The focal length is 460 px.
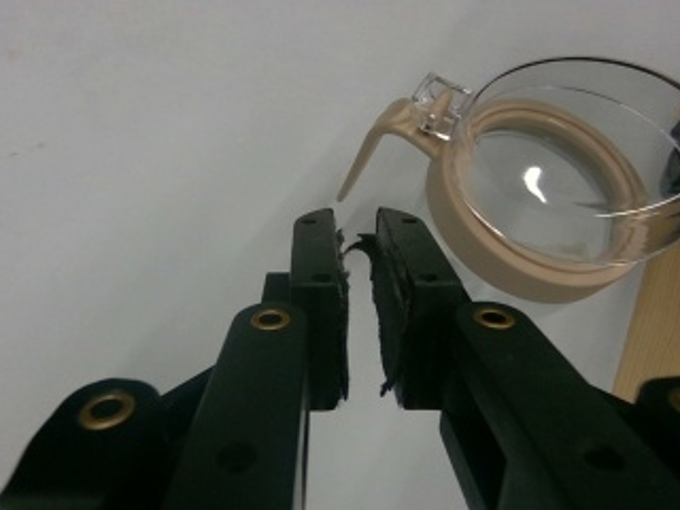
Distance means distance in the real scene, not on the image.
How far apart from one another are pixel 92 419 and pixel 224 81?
26.3 centimetres

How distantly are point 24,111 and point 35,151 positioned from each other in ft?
0.095

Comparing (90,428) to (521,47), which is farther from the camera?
(521,47)

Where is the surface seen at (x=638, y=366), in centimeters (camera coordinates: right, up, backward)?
(16.5, -6.2, -25.9)

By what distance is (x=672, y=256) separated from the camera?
0.303 metres

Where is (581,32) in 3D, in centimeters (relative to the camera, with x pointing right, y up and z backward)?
(20.1, 18.6, -39.1)

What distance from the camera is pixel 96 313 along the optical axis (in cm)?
20.4

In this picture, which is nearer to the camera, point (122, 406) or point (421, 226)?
point (122, 406)

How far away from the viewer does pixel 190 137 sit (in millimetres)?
259

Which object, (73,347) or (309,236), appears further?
(73,347)

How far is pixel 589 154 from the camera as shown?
0.183 meters

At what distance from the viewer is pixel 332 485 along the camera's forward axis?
0.634 ft

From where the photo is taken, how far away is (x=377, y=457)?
0.202m

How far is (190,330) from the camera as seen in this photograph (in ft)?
0.689

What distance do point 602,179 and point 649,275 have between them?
14.9 centimetres

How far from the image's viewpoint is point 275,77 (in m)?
0.294

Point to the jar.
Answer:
[551, 200]

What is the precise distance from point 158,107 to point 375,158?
0.131 metres
